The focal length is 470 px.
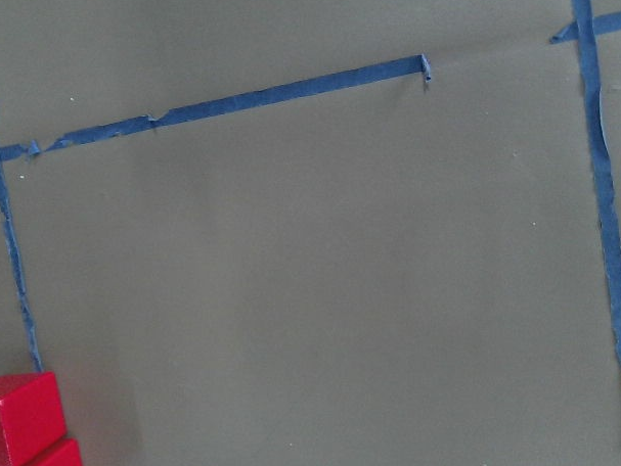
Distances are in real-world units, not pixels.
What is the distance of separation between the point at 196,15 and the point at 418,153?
6.65 inches

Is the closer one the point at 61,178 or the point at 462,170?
the point at 462,170

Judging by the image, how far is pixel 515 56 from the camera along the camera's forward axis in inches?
10.78

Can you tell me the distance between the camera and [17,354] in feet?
1.171

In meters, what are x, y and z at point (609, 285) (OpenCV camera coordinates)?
(0.176, 0.031, 0.276)

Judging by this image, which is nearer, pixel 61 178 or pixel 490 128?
pixel 490 128

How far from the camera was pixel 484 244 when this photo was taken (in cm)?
28.7

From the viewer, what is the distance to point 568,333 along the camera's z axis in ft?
0.929

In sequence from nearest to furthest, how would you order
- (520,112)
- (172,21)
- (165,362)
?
1. (520,112)
2. (172,21)
3. (165,362)

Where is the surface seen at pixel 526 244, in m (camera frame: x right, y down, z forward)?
(0.130, 0.007, 0.283)

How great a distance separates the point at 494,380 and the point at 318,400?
11.3 centimetres

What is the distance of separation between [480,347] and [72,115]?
0.314 m

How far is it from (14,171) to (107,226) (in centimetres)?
8.2

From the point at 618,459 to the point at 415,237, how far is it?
0.182 metres

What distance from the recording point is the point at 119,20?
12.48 inches

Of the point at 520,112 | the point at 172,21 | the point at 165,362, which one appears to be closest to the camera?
the point at 520,112

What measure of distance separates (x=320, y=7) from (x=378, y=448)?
0.285 metres

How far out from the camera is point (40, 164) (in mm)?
338

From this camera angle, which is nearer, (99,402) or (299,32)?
(299,32)

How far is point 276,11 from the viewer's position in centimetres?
29.7

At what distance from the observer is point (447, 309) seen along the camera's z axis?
295 mm

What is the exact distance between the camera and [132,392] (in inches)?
13.49

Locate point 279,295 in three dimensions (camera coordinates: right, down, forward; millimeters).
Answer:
(-20, 42, 315)
